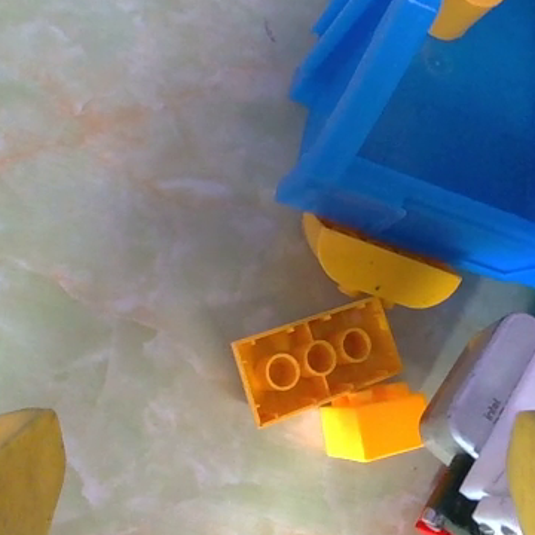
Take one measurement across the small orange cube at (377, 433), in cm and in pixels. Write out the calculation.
Real span: about 2.4 cm
Opposite edges: (367, 390), (384, 458)
Apparent span = sqrt((384 - 367)^2 + (458 - 390)^2) = 70 px
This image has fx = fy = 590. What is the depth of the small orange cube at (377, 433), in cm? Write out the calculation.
Depth = focal length * real span / apparent span = 590 * 2.4 / 70 = 20.2 cm
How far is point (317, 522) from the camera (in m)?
0.226
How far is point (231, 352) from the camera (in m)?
0.232
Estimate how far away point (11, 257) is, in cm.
21.3
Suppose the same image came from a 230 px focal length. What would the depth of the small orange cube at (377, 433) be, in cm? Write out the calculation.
Depth = focal length * real span / apparent span = 230 * 2.4 / 70 = 7.9 cm
